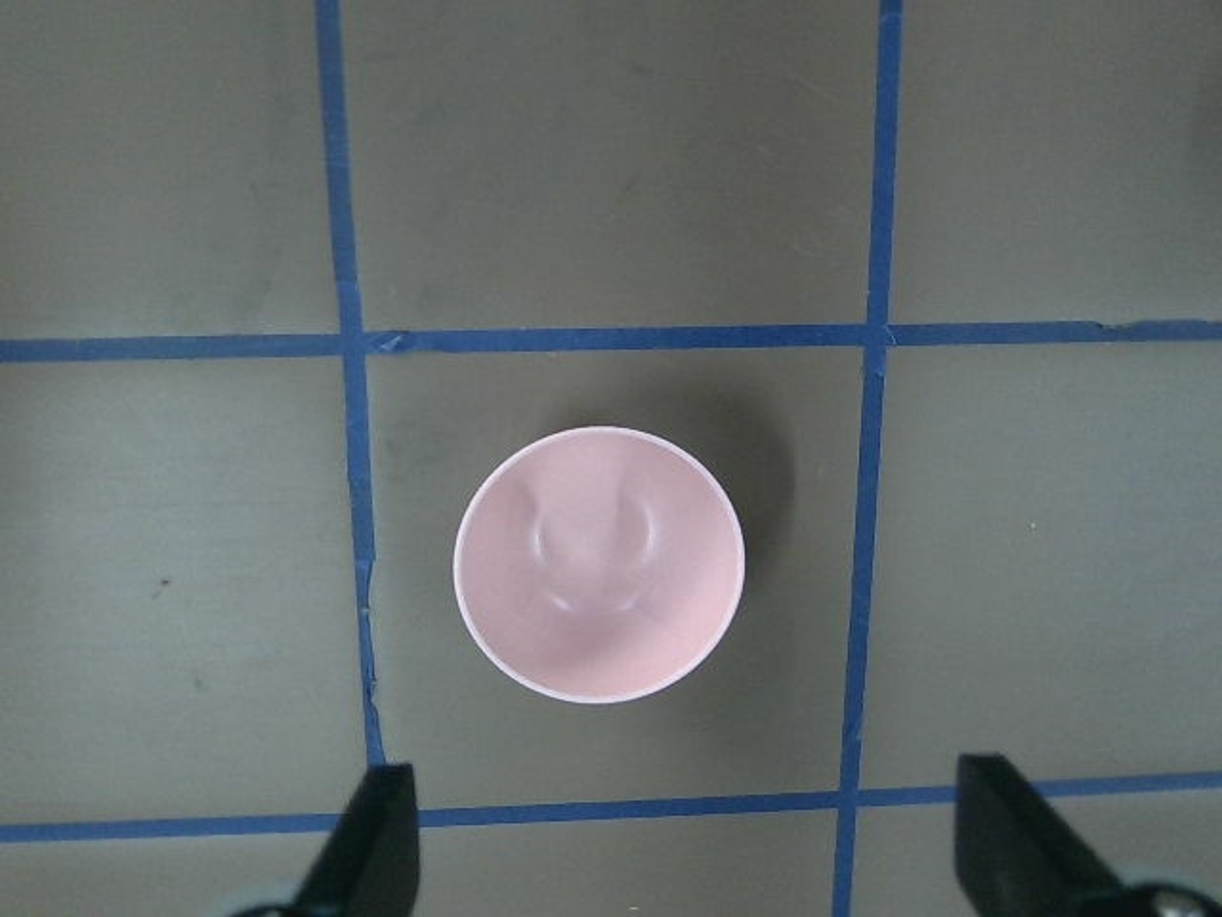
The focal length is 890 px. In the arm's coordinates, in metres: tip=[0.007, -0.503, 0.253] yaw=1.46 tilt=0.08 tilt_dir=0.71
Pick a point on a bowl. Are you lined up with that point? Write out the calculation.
Bowl: pixel (600, 558)
Where the gripper would land: (612, 502)
Offset right in the picture ≈ -0.006 m
Offset up in the picture ≈ -0.028 m
Picture right, in the arm's axes = (cos(yaw), sin(yaw)) = (cos(1.46), sin(1.46)) = (0.111, 0.994)
Picture up, in the arm's axes = (-sin(yaw), cos(yaw)) = (-0.994, 0.111)
Move = offset right * picture right + offset up * picture up = -0.006 * (0.111, 0.994) + (-0.028) * (-0.994, 0.111) = (0.027, -0.009) m
New position = tip + move = (0.007, -0.503) + (0.027, -0.009) = (0.034, -0.512) m
Length of the move = sqrt(0.027^2 + (-0.009)^2) = 0.028 m
Lined up (within 0.02 m)? 0.028 >= 0.02, so no
